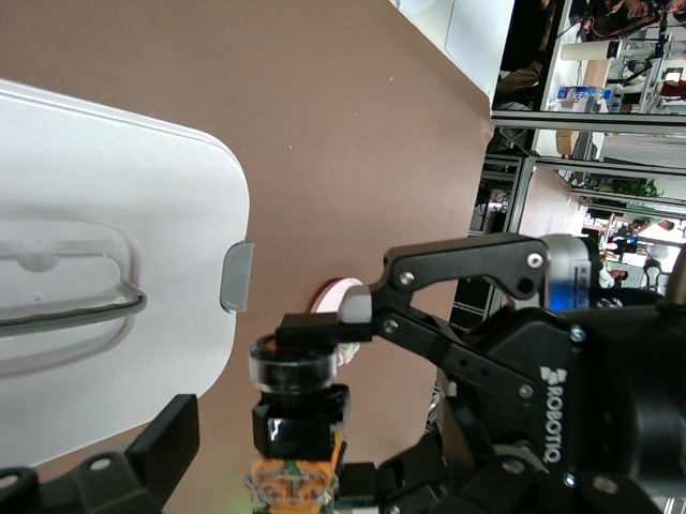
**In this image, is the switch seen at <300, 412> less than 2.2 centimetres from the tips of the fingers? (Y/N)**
Y

